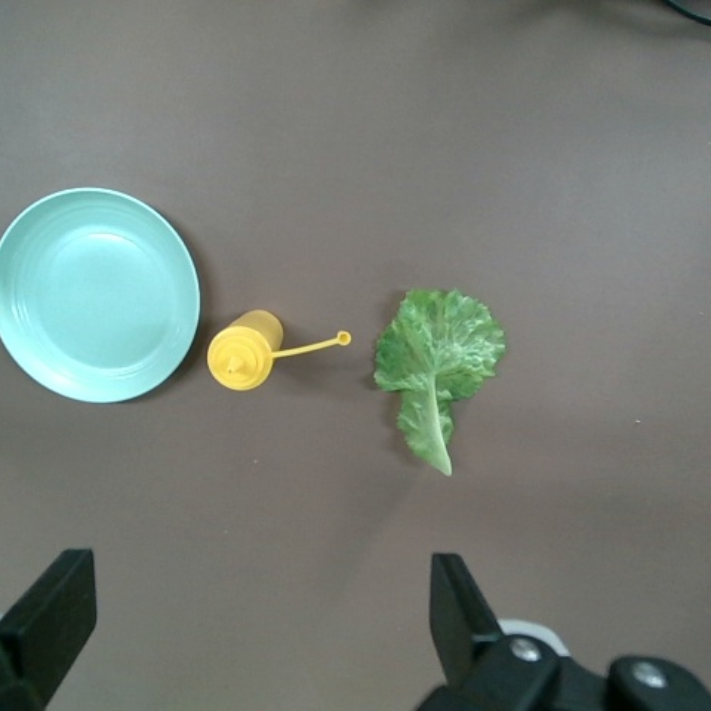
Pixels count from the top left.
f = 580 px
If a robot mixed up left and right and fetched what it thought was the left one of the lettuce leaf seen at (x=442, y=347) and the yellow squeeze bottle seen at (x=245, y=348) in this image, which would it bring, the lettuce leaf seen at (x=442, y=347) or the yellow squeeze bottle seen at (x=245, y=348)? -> the lettuce leaf
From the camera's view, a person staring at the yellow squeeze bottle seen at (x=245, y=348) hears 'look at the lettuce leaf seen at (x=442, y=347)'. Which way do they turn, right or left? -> right
